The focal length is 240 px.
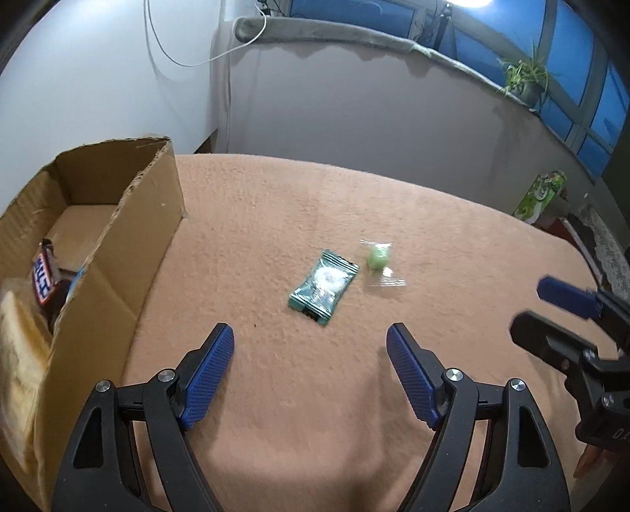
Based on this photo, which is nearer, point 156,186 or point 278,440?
point 278,440

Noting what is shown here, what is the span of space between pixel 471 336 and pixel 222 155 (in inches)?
10.87

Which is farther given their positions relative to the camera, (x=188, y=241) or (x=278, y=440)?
(x=188, y=241)

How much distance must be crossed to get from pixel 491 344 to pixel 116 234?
0.788ft

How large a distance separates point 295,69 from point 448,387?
64.1cm

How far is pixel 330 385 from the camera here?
111 mm

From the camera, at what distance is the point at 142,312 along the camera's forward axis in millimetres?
117

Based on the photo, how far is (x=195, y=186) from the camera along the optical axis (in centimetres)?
19.3

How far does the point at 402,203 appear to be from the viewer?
8.49 inches

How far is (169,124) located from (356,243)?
415mm

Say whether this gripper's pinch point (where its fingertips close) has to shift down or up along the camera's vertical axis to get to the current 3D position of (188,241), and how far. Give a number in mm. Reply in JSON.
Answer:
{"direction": "up", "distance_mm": 51}

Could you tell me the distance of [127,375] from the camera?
0.092 meters

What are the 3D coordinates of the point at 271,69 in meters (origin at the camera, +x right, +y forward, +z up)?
(-0.096, 0.444, 0.471)

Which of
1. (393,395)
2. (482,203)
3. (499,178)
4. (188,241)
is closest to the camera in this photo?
(393,395)

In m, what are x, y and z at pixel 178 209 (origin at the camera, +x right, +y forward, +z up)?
(-0.099, 0.159, 0.040)

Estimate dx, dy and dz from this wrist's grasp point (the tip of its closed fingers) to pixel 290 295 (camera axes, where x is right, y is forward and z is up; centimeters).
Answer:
(-1.1, 0.5, 1.7)

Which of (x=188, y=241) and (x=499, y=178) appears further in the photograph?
(x=499, y=178)

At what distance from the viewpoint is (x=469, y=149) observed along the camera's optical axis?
56.1cm

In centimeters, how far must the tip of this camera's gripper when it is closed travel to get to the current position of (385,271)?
6.7

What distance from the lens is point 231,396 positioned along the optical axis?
3.96 inches

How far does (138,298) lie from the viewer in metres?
0.113

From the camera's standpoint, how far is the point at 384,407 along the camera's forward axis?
10.6 cm

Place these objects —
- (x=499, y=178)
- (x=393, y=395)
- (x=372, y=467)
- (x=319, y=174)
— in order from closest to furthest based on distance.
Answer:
(x=372, y=467)
(x=393, y=395)
(x=319, y=174)
(x=499, y=178)

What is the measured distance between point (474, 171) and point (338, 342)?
0.787 metres

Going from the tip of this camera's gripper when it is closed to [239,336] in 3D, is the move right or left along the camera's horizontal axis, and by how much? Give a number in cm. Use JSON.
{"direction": "left", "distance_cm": 3.7}

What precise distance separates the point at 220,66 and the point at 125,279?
0.598 meters

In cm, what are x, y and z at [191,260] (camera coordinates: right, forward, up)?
(-7.8, 14.6, 0.2)
